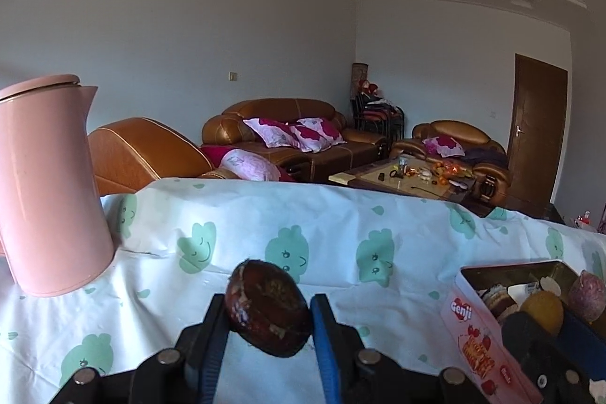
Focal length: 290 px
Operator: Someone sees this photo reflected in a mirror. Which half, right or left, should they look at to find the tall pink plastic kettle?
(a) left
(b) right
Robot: (b)
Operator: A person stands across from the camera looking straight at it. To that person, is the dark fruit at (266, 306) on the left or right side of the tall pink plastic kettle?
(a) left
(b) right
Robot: (a)
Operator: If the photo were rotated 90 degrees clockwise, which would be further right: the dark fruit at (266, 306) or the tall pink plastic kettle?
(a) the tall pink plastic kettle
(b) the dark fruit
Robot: (a)
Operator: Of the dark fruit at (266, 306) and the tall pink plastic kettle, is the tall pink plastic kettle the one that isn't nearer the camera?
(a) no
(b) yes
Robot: (b)
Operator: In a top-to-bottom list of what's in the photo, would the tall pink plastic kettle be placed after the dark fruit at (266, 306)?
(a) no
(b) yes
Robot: (a)
